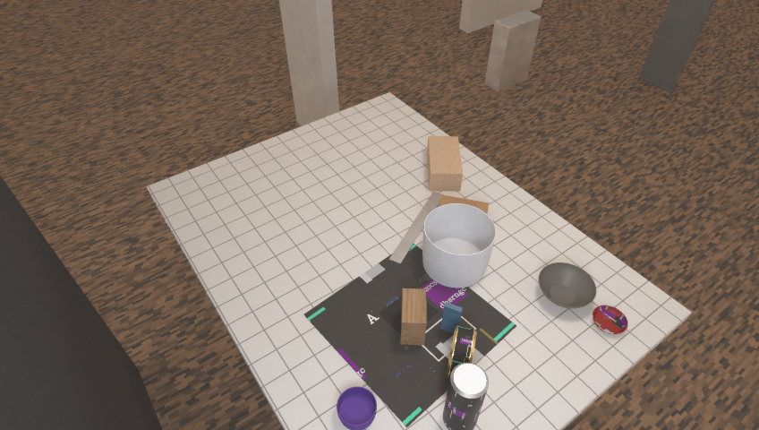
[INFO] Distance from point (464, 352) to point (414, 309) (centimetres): 11.4
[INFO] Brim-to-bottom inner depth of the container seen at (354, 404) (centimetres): 2.0
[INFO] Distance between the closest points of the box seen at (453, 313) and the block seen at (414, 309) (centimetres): 3.0
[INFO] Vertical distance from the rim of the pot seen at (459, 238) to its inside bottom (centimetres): 9.7
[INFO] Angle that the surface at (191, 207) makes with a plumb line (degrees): 90
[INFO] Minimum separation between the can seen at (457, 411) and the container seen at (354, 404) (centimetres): 10.4
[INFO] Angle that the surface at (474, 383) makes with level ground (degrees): 0
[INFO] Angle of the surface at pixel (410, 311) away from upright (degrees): 90
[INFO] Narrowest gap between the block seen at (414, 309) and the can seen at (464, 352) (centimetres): 4.7
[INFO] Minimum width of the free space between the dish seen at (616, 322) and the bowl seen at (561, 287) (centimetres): 1.9
